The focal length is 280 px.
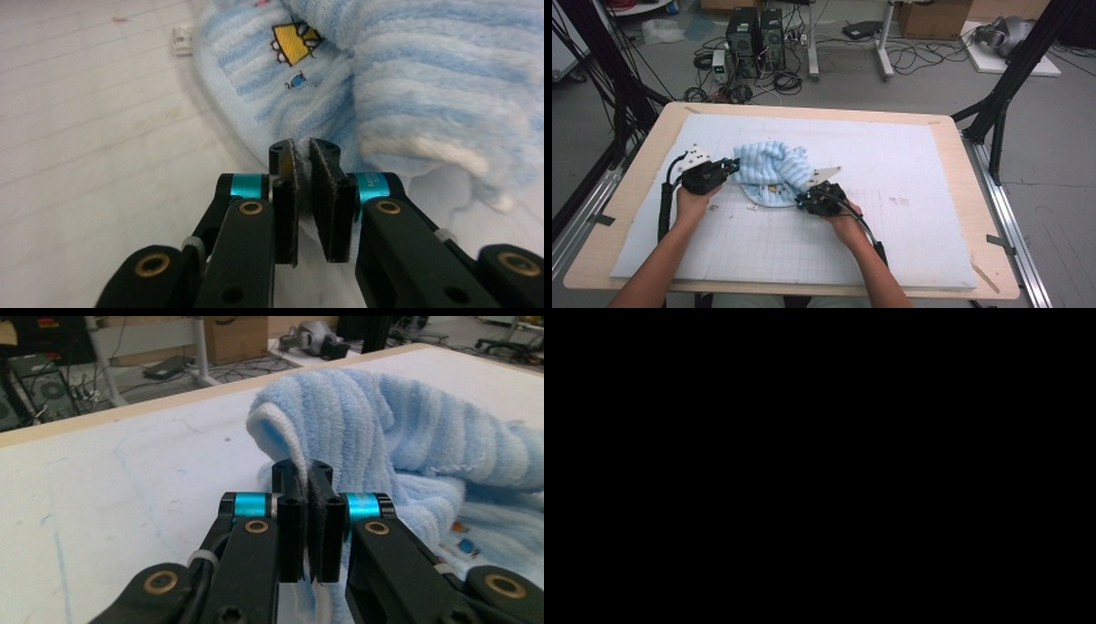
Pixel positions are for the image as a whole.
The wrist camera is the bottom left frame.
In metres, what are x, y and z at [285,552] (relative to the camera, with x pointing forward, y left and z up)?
(0.081, -0.004, -0.024)

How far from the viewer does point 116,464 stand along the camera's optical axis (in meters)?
0.23

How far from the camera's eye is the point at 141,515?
0.19m

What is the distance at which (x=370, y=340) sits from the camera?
4.517ft

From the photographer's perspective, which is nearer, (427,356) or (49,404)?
(427,356)

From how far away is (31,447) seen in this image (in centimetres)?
24.8

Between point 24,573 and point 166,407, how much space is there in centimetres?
20.9

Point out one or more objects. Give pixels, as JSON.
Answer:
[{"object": "towel", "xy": [385, 425]}]

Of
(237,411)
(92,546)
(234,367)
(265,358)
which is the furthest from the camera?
(265,358)

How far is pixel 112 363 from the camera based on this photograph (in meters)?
2.15

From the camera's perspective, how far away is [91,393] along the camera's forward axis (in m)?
1.73

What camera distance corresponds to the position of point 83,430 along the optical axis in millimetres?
273

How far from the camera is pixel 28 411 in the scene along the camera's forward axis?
4.015 ft

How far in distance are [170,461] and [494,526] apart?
0.24 m

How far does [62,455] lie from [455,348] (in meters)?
3.56

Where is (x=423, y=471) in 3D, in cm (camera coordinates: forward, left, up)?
(18.7, -10.3, -0.1)

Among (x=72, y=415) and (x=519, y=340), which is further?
(x=519, y=340)

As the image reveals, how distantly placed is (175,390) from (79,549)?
1.91 metres
